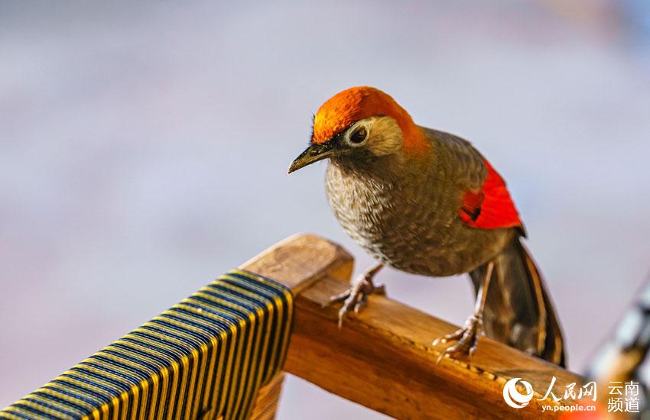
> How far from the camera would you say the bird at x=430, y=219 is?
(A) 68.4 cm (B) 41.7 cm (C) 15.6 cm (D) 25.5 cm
(A)
